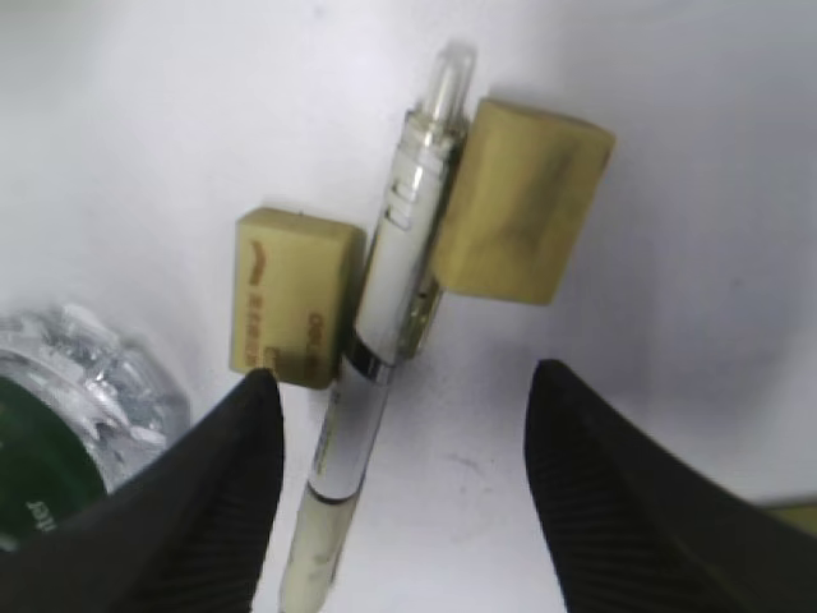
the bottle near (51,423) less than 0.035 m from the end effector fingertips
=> No
